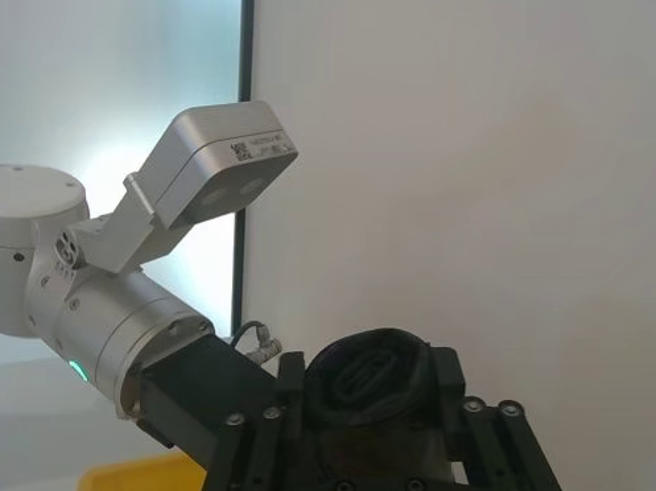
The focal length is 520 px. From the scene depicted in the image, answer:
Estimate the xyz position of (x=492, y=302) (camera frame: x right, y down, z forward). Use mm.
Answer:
(121, 42, 375)

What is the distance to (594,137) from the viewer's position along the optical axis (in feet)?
0.987

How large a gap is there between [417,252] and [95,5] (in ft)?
1.943

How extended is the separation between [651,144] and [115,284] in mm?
285

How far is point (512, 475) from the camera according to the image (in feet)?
0.407

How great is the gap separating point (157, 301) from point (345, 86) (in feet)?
1.254

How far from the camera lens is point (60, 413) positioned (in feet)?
2.042

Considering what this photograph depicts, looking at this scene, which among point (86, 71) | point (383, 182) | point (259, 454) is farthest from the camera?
point (86, 71)

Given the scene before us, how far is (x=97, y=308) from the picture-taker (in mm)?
245

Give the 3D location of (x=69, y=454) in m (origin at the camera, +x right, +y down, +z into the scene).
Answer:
(-0.286, 0.232, 0.568)

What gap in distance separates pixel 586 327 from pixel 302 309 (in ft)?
1.443

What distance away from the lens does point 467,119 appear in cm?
39.6

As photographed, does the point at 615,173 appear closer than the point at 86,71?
Yes

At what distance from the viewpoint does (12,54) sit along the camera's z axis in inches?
28.67

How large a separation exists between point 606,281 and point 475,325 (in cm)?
11.6

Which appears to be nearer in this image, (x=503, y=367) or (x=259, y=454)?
(x=259, y=454)

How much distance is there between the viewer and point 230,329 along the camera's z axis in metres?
0.989

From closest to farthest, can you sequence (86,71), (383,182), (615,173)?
(615,173), (383,182), (86,71)

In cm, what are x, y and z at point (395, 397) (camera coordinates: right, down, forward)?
(2.0, 4.5, 15.0)

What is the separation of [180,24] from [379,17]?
1.313ft

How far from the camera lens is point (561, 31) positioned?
32.0 centimetres

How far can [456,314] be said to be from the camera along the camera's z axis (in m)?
0.412

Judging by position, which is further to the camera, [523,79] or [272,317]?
[272,317]
